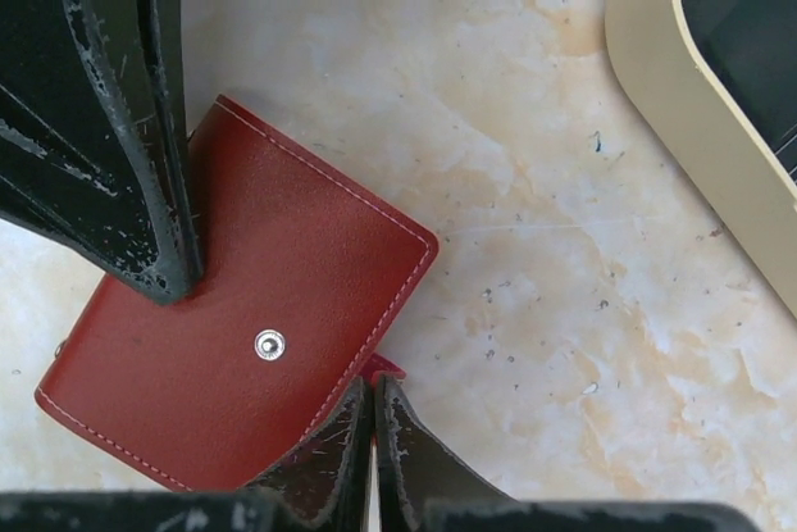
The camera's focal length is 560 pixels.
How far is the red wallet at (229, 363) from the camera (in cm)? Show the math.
Real size ≈ 10.3 cm
Edge pixels: (156, 479), (347, 177)
Size in pixels = √((347 - 156)² + (479 - 177)²) = 357 px
Distance from the camera = focal length × real size / size in pixels = 560 × 10.3 / 357 = 16.2 cm
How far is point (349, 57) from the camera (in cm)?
16.9
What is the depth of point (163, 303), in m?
0.15
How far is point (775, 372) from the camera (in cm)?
20.3
